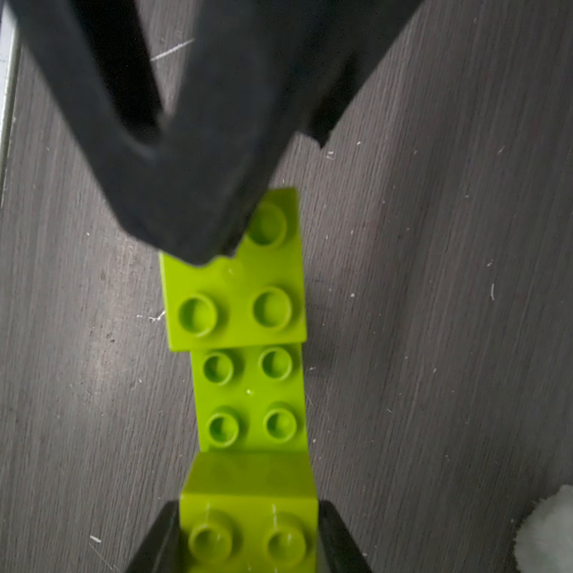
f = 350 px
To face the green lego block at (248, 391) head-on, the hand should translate 2 millimetres left and 28 millimetres up.
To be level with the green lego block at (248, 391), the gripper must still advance 14 millimetres.
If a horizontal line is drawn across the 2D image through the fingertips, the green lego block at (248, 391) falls above it.
